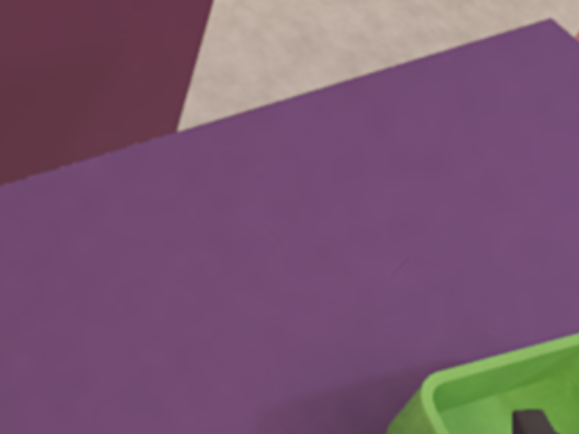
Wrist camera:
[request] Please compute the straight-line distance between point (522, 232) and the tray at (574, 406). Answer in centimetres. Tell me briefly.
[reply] Roughly 9.9 cm.
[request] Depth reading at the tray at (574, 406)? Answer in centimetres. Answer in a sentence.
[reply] It's roughly 34.0 cm from the lens.
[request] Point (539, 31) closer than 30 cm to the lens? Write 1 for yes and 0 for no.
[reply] 0
